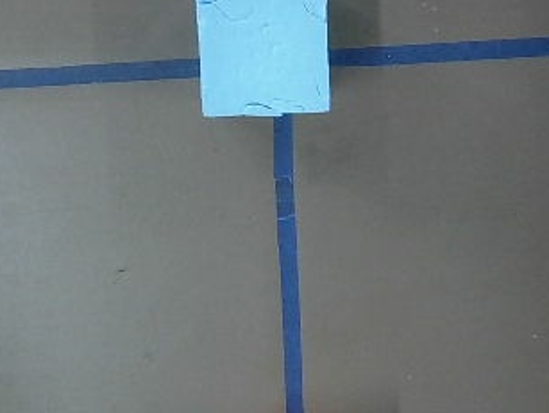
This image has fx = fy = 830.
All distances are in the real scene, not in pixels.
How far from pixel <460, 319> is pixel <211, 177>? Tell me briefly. The straight-line distance between pixel <211, 177> and pixel <460, 319> is 0.159 metres.
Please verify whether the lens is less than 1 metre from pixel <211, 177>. yes
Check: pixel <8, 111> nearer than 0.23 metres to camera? no
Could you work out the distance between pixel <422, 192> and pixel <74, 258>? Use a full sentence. The actual distance between pixel <422, 192> and pixel <74, 258> is close to 0.192 metres.
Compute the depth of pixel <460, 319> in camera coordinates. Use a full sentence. From the viewpoint of this photo, pixel <460, 319> is 0.465 metres away.
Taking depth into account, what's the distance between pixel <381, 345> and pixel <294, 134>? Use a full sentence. The direct distance between pixel <381, 345> and pixel <294, 134> works out to 0.129 metres.
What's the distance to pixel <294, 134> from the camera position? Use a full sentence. The estimated depth of pixel <294, 134> from the camera is 0.440 metres.
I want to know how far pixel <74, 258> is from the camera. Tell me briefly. The photo places pixel <74, 258> at a depth of 0.451 metres.
